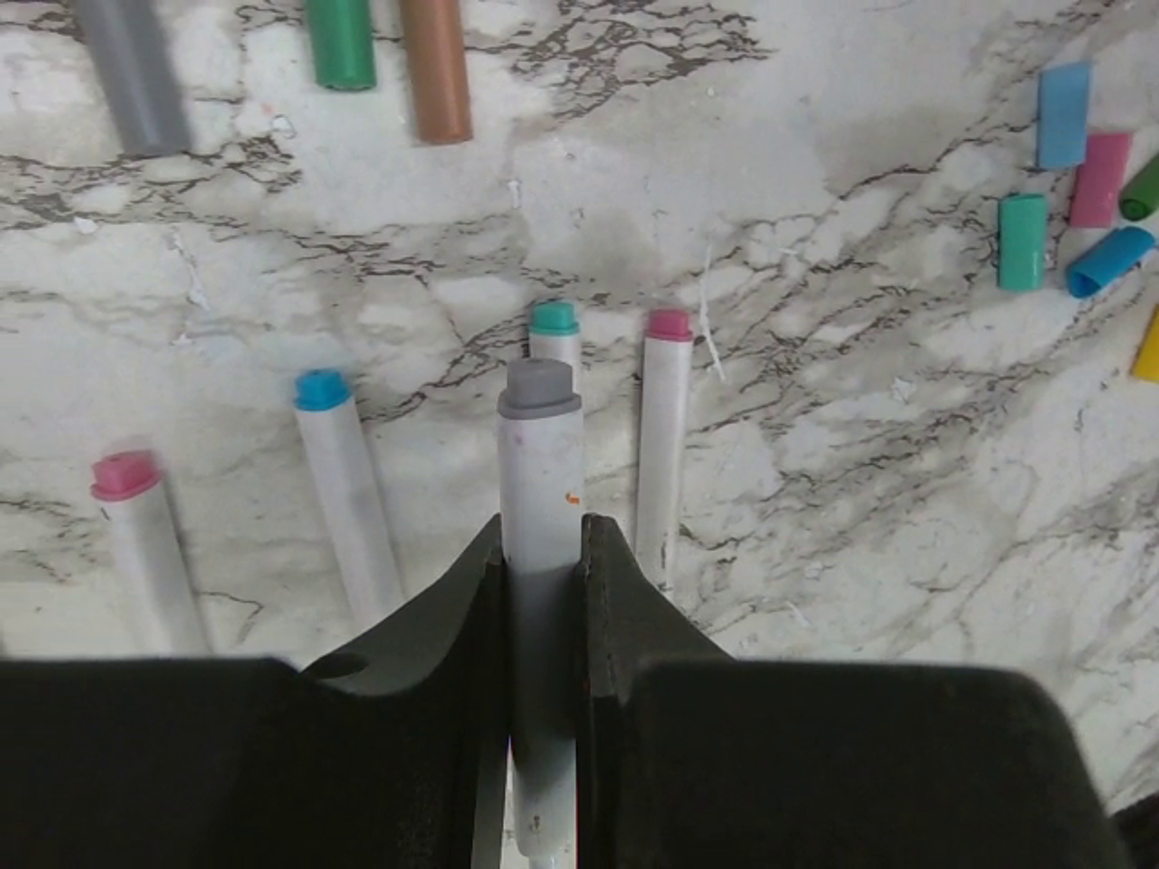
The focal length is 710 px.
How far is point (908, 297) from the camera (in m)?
0.23
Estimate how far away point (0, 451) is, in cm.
14.6
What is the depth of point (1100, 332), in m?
0.27
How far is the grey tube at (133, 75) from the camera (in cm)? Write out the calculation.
Real size ≈ 1.3 cm
Opposite edges: (101, 86), (170, 63)
Size in pixels = √((170 − 101)² + (86 − 63)²) = 73 px
Distance = focal length × real size / size in pixels = 710 × 1.3 / 73 = 12.6 cm
